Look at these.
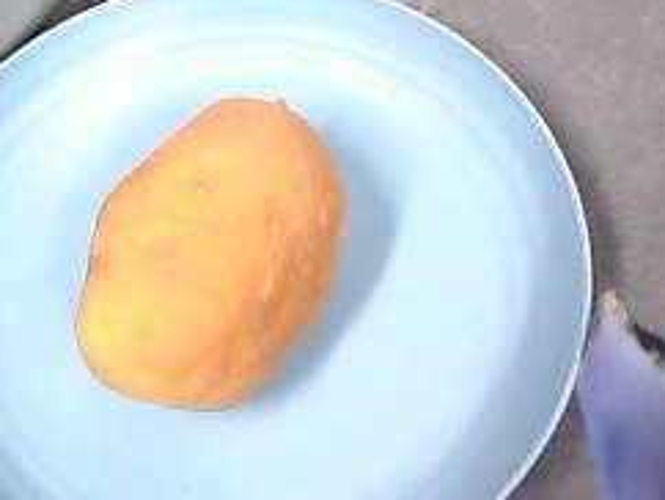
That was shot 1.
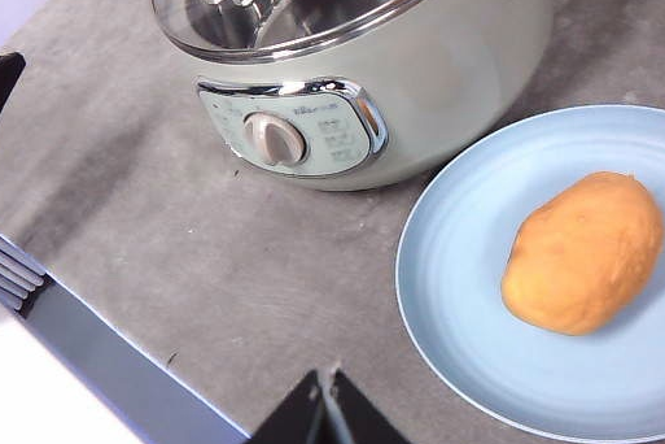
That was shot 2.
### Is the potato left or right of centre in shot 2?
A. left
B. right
B. right

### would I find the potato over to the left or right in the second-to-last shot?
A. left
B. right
A. left

